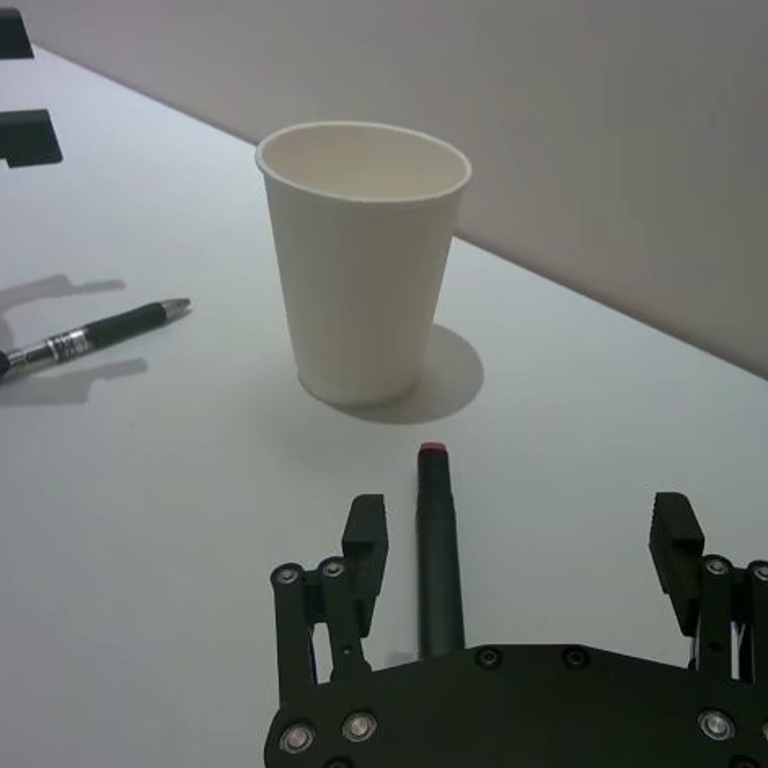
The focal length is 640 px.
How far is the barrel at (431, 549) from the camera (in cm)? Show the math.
Real size ≈ 1.5 cm
Opposite edges: (417, 550), (458, 549)
Apparent size = √((458 - 417)² + (550 - 549)²) = 41 px
Distance from the camera = focal length × real size / apparent size = 640 × 1.5 / 41 = 23.4 cm
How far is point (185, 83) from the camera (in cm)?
59.4
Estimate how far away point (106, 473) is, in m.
0.261
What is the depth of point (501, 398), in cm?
33.9
